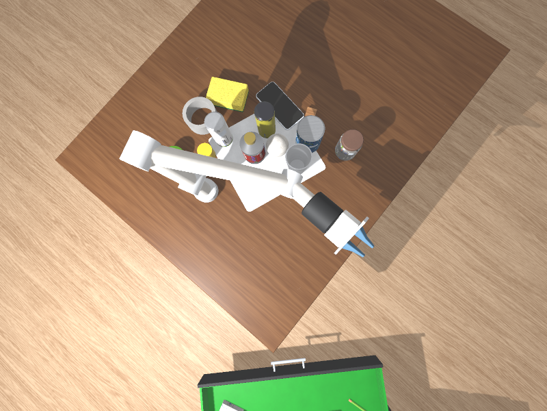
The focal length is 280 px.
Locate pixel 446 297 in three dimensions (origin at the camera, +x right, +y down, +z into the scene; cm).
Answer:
(85.1, 45.2, 139.8)

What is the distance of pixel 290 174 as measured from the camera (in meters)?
0.666

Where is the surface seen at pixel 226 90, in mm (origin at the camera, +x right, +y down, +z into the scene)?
(-140, -345, 851)

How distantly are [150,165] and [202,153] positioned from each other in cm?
30.9

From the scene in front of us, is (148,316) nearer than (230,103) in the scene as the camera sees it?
No

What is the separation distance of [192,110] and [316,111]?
37.9 centimetres

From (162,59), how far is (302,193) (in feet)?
2.181

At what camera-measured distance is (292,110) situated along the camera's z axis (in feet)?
2.851

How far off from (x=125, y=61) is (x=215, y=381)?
1702mm

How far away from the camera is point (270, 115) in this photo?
0.737 m

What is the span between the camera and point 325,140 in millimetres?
862

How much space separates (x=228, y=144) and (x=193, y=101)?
163 mm

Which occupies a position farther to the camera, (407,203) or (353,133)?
(407,203)

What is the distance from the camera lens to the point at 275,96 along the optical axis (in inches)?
34.52

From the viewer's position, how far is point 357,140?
75.8 centimetres

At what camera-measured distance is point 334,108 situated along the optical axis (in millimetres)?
874

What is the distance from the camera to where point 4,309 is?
1466 mm

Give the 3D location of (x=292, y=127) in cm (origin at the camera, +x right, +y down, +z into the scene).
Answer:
(5.7, -23.9, 86.7)

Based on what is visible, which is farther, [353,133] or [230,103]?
[230,103]

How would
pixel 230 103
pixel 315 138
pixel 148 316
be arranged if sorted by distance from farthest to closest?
pixel 148 316 > pixel 230 103 > pixel 315 138

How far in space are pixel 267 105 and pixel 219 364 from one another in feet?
4.104

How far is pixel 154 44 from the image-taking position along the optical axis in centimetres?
162.8

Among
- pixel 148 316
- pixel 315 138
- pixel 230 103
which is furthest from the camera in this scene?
pixel 148 316
